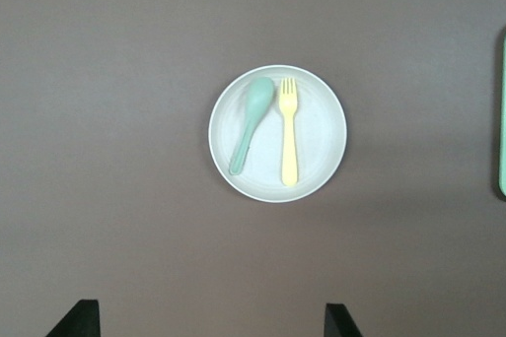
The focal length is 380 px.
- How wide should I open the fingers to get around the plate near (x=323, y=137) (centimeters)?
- around 20.4 centimeters
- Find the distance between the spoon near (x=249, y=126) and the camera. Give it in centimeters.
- around 57.0 centimeters
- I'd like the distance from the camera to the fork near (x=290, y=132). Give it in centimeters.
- around 56.9 centimeters
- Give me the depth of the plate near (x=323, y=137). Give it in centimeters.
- around 57.3 centimeters
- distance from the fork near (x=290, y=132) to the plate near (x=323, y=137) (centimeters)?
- around 5.0 centimeters
